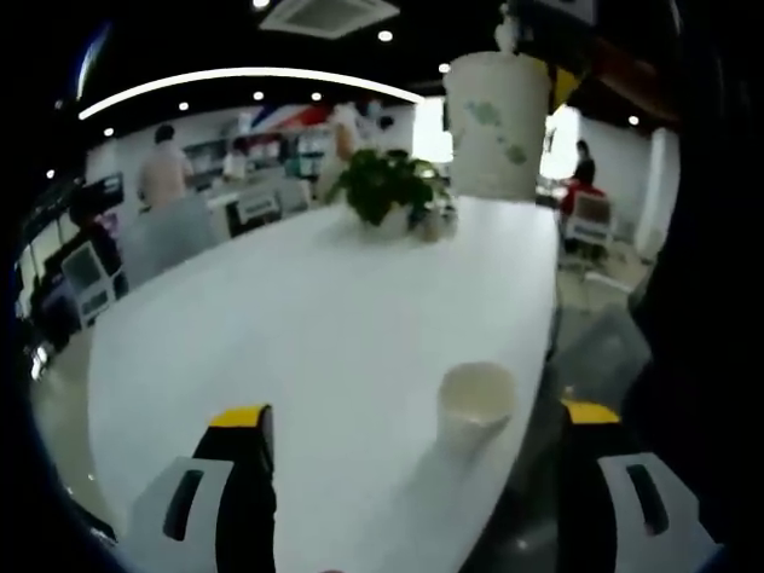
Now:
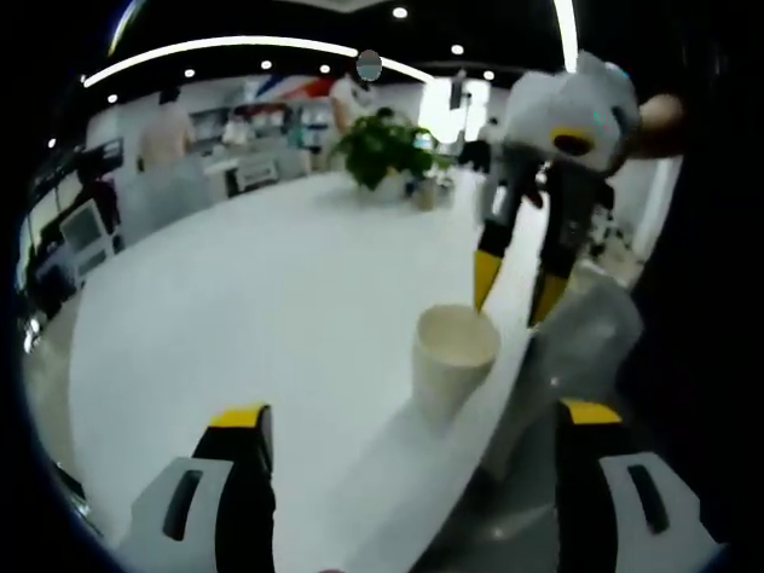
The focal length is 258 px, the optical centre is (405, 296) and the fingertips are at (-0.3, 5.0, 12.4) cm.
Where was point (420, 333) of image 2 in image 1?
[443, 389]
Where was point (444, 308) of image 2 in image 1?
[466, 366]
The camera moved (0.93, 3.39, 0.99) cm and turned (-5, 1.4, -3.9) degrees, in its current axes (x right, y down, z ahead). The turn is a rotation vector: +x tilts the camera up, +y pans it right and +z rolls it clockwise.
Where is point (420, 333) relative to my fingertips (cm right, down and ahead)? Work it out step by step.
Same point in image 1: (443, 389)
Lens distortion: too large to triangulate
Depth ≈ 21.5 cm
Right of the camera = (x − centre x) × depth ÷ focal length = (420 − 405) × 21.5 ÷ 258 = 1.2 cm
Down from the camera = (y − centre y) × depth ÷ focal length = (333 − 296) × 21.5 ÷ 258 = 3.1 cm
From the fingertips = (right, down, depth) − fingertips = (1.2, 3.1, 21.5) − (-0.3, 5.0, 12.4) = (1.5, -1.9, 9.1) cm
Between the fingers? no
